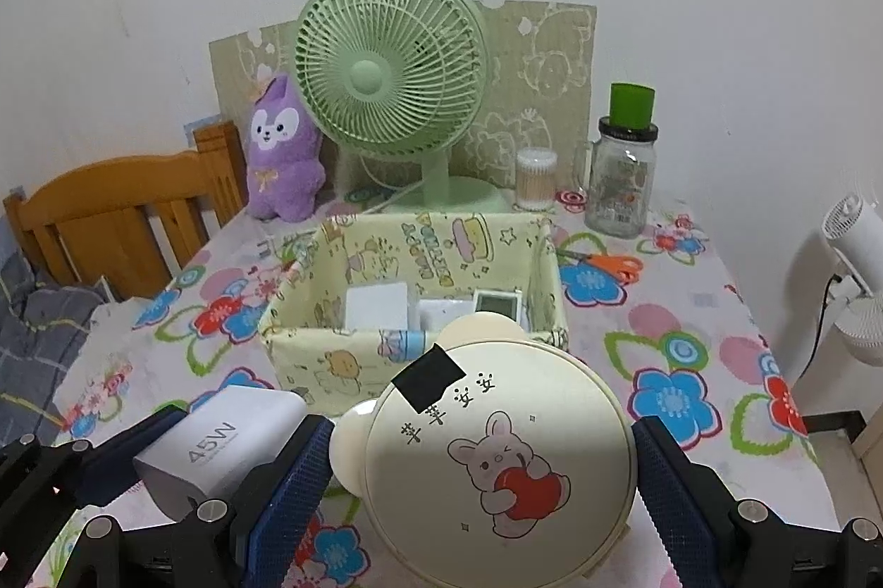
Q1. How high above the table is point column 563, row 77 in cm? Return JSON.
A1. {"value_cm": 17.1}

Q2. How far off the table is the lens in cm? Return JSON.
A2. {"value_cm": 26.6}

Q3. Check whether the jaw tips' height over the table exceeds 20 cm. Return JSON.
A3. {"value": false}

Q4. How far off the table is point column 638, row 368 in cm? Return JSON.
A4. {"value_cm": 0.0}

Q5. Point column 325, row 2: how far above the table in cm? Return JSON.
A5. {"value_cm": 29.2}

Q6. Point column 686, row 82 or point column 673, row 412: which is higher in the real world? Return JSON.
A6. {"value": "point column 686, row 82"}

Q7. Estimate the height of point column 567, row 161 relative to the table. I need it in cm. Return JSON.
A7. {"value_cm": 4.3}

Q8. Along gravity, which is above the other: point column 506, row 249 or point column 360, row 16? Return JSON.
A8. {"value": "point column 360, row 16"}

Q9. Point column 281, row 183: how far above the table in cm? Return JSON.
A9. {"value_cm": 6.1}

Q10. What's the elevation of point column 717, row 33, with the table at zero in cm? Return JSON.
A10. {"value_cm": 27.0}

